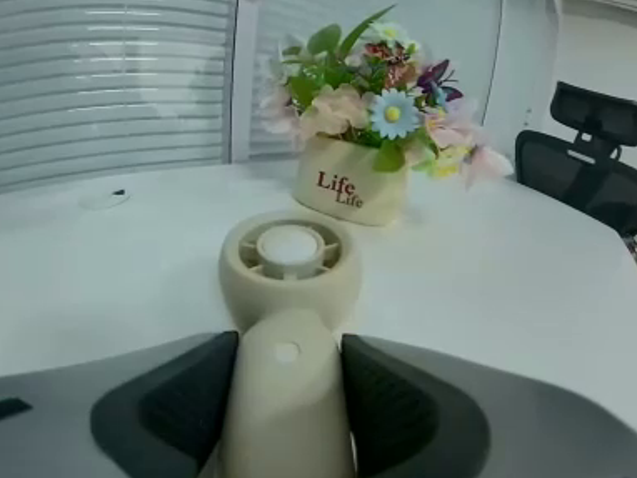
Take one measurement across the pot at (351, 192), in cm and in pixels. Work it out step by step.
True size ≈ 11.5 cm
Opposite edges: (297, 169), (404, 196)
Size in pixels = √((404 − 297)² + (196 − 169)²) = 110 px
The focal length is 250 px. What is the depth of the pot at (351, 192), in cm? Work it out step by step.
Distance = focal length × true size ÷ size in pixels = 250 × 11.5 ÷ 110 = 26.1 cm
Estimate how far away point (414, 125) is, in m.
0.17
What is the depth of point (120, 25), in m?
0.25
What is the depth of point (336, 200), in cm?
25.0
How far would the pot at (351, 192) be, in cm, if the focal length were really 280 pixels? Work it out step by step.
Distance = focal length × true size ÷ size in pixels = 280 × 11.5 ÷ 110 = 29.3 cm
